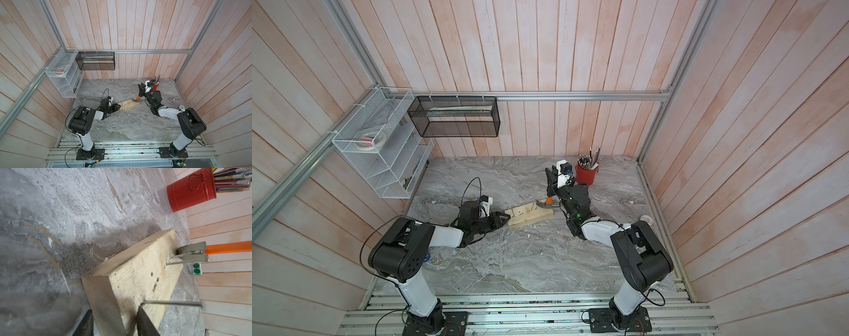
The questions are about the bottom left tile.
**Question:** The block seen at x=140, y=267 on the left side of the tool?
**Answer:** nope

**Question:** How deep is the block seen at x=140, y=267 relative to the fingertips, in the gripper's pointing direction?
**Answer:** 0.028 m

